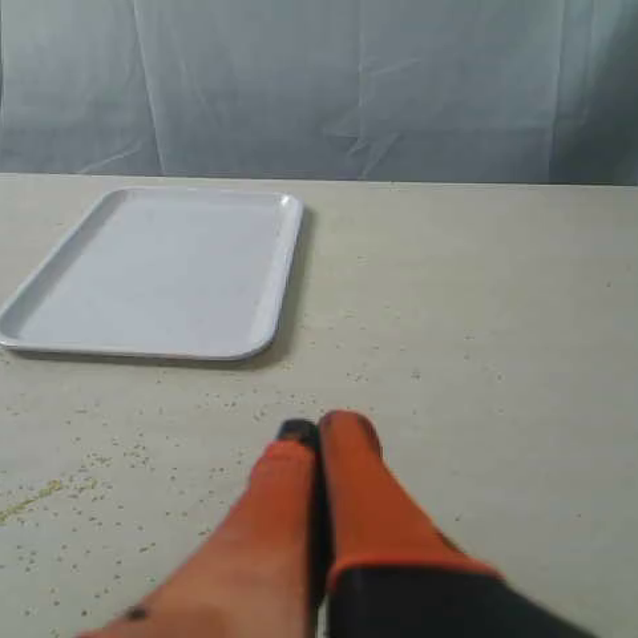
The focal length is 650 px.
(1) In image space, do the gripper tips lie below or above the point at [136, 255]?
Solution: below
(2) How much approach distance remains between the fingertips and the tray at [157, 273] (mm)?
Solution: 394 millimetres
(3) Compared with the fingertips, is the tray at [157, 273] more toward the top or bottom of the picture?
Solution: top
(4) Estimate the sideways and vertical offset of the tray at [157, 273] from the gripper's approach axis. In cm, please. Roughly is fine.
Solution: left by 12 centimetres and down by 9 centimetres
